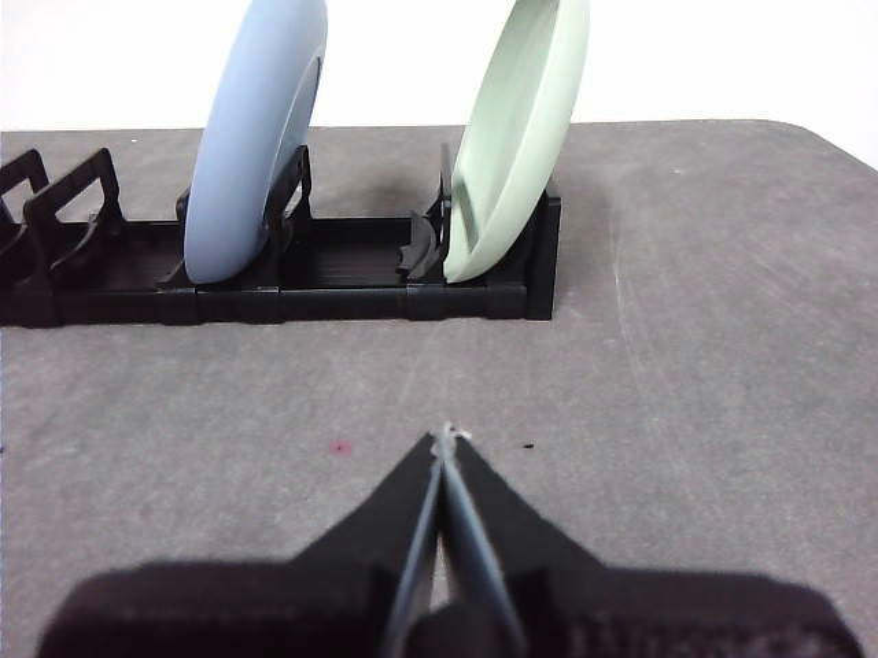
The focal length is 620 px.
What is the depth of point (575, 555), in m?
0.082
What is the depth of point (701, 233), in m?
0.485
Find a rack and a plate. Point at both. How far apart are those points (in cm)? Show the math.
Rack: at (107, 267), depth ≈ 43.5 cm
Plate: at (261, 115), depth ≈ 29.6 cm
Gap in the image plane ≈ 16.1 cm
Depth gap = 43.5 - 29.6 = 13.9 cm
Distance = √(gap in the image plane² + depth gap²) = √(16.1² + 13.9²) = 21.3 cm
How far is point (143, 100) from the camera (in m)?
0.703
